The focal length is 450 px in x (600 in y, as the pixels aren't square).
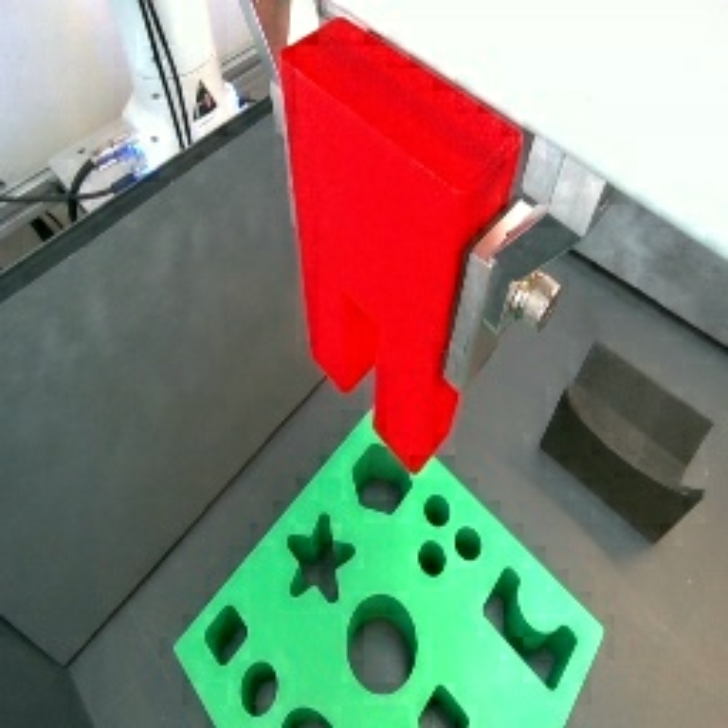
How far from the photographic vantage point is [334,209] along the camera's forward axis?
0.451 ft

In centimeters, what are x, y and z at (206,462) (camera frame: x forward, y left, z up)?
(43.1, 14.5, -6.9)

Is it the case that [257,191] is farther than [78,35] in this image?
No

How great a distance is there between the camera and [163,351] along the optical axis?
0.41 metres

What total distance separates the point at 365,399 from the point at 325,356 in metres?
0.30

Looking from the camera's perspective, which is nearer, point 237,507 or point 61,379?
point 61,379

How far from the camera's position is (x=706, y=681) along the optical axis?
35.9 centimetres

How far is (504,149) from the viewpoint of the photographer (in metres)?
0.10

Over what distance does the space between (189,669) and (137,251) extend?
0.27 metres

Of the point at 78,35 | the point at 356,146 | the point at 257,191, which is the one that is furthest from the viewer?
the point at 78,35

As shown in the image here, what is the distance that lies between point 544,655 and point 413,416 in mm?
290

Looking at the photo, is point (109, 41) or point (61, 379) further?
point (109, 41)

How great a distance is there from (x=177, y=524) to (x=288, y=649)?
0.15m

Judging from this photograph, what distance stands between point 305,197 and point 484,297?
2.59 inches

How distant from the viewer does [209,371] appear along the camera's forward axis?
0.43 metres

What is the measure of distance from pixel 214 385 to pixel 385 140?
1.188 feet

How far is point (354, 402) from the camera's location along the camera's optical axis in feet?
1.61

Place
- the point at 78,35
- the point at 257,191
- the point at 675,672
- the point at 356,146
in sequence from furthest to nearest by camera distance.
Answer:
the point at 78,35
the point at 257,191
the point at 675,672
the point at 356,146

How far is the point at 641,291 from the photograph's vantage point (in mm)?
553

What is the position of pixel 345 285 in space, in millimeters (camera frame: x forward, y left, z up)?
(156, 3, 21)

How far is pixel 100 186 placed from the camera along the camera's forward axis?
2.044 ft

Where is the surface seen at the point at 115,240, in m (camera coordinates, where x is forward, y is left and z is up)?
(0.388, 0.211, 0.084)

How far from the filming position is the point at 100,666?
0.37m
